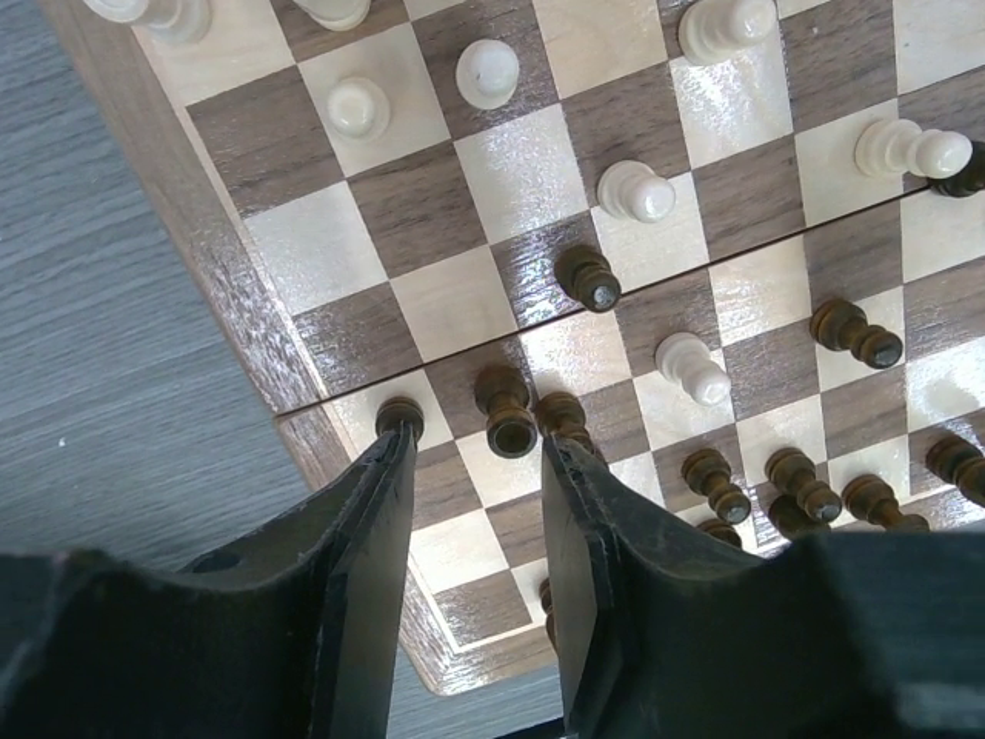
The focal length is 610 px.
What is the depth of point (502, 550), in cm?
21.9
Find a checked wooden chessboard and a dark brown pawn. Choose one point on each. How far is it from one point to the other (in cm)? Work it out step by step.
Checked wooden chessboard: at (402, 253), depth ≈ 17.2 cm
Dark brown pawn: at (839, 324), depth ≈ 18.4 cm
Difference in the image plane ≈ 13.3 cm
Depth difference = 18.4 - 17.2 = 1.2 cm
Straight-line distance = sqrt(difference in the image plane^2 + depth difference^2) = sqrt(13.3^2 + 1.2^2) = 13.4 cm
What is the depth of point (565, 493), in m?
0.10
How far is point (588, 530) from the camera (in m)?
0.09
